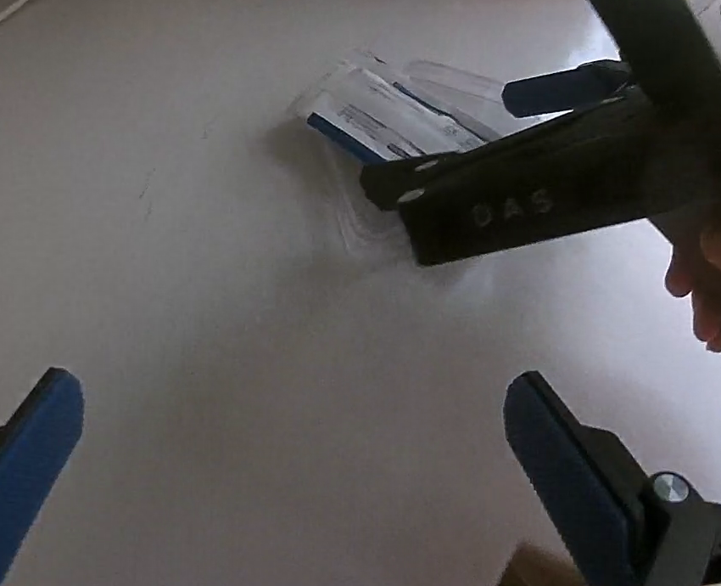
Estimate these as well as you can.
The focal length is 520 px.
What's the range from the camera to the point at 182,405? 170 millimetres
What depth does the camera see the point at 416,200 at? 150 millimetres
Looking at this photo, is the point at 36,432 farther from the camera than the point at 425,107? Write 1 for yes and 0 for no. 0
distance from the point at 425,107 to the point at 246,28? 139 millimetres
